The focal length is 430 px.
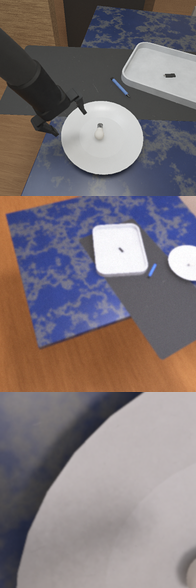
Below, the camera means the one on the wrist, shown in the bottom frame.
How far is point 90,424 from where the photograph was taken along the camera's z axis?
0.563ft

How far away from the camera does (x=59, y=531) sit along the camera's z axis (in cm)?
16.4

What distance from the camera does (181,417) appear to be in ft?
0.540

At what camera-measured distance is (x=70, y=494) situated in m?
0.159

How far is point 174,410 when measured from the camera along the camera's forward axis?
0.161 metres
